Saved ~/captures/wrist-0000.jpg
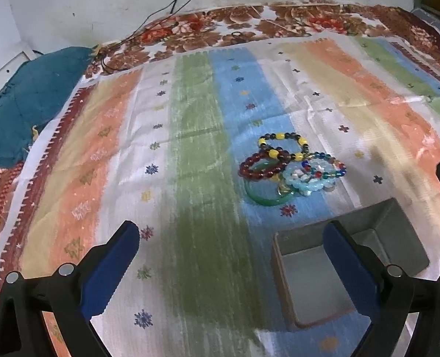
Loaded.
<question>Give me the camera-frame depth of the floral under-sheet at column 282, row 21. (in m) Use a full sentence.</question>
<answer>The distance between the lens and the floral under-sheet at column 282, row 21 is 0.692 m.</answer>
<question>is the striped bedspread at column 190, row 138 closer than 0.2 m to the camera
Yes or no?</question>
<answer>No</answer>
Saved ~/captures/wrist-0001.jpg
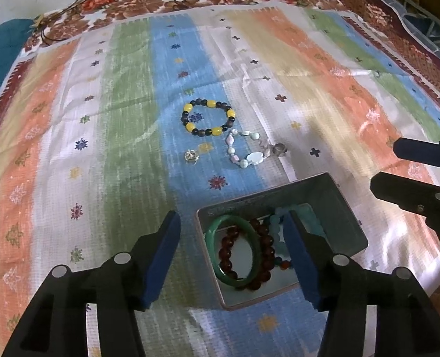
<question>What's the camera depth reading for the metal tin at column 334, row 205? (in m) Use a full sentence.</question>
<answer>The depth of the metal tin at column 334, row 205 is 0.212 m.</answer>
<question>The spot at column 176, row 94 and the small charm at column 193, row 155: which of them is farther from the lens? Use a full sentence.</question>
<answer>Comparing the spot at column 176, row 94 with the small charm at column 193, row 155, the object at greater depth is the spot at column 176, row 94.</answer>
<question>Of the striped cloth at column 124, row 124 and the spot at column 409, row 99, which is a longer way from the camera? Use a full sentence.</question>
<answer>Between the striped cloth at column 124, row 124 and the spot at column 409, row 99, the greater distance from the camera belongs to the spot at column 409, row 99.</answer>
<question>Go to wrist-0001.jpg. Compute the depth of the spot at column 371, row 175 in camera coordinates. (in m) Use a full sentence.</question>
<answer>The spot at column 371, row 175 lies at roughly 0.286 m from the camera.</answer>
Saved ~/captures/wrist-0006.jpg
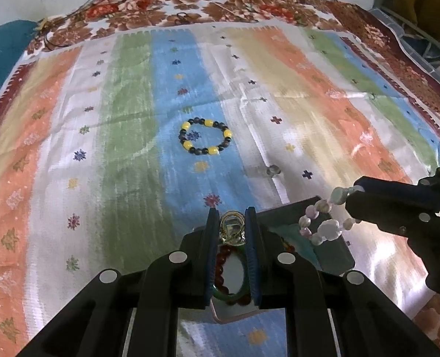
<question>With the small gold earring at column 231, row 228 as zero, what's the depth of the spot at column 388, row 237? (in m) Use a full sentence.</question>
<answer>Taking the small gold earring at column 231, row 228 as the reference, the spot at column 388, row 237 is farther away by 0.135 m.</answer>
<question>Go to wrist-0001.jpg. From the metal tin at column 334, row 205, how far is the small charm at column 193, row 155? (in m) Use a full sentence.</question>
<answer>The distance separating the metal tin at column 334, row 205 and the small charm at column 193, row 155 is roughly 0.188 m.</answer>
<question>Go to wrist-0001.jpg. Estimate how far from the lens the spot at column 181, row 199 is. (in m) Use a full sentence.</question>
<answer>The camera sees the spot at column 181, row 199 at a depth of 0.267 m.</answer>
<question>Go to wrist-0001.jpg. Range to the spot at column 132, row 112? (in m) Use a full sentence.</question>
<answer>The spot at column 132, row 112 has a depth from the camera of 0.340 m.</answer>
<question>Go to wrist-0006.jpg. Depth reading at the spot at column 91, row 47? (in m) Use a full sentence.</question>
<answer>The picture puts the spot at column 91, row 47 at a depth of 0.498 m.</answer>
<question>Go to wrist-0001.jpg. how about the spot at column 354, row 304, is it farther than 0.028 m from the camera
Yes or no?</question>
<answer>Yes</answer>
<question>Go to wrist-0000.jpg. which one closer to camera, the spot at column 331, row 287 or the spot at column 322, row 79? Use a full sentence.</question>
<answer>The nearer to the camera, of the spot at column 331, row 287 and the spot at column 322, row 79, is the spot at column 331, row 287.</answer>
